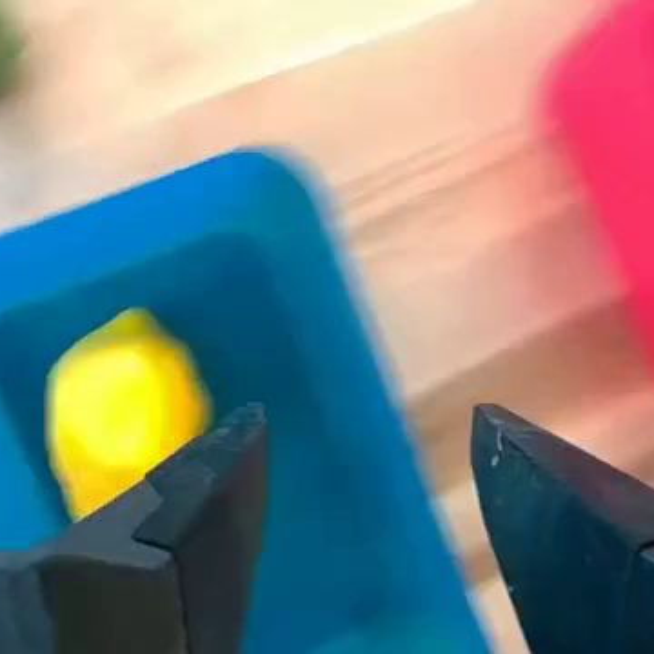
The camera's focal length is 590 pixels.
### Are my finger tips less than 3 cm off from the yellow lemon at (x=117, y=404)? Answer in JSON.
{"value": false}

